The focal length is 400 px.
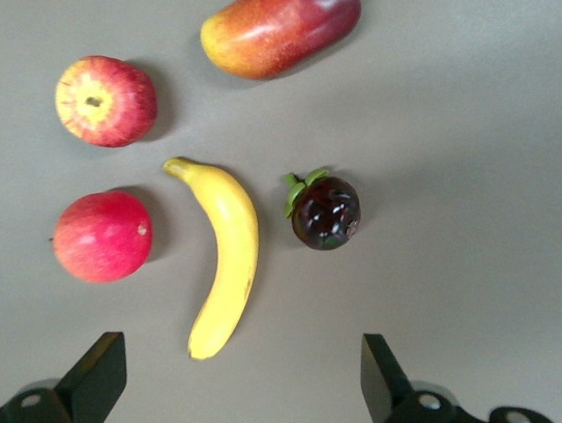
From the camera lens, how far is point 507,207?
1.203 feet

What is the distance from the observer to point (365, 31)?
330 mm

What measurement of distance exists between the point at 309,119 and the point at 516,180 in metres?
0.192

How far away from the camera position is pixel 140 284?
39.2 centimetres

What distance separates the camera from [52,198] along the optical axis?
0.370m

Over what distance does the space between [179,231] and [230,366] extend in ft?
0.496

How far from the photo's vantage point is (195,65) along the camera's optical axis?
1.111 ft

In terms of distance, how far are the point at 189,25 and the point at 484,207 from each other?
11.98 inches

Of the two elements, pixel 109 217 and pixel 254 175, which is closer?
pixel 109 217

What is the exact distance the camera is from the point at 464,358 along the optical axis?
1.337ft

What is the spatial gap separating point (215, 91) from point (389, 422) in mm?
304

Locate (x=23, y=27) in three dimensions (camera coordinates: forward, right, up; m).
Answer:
(0.331, -0.221, 0.158)

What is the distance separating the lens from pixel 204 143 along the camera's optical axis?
1.168 feet

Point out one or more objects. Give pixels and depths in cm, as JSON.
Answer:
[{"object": "apple", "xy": [105, 102], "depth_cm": 28.6}, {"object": "banana", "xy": [228, 250], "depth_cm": 34.2}]

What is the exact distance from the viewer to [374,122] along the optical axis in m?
0.348

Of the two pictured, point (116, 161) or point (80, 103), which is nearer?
point (80, 103)

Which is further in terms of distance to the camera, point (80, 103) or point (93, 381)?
point (80, 103)

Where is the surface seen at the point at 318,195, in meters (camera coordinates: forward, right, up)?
(0.319, 0.029, 0.013)
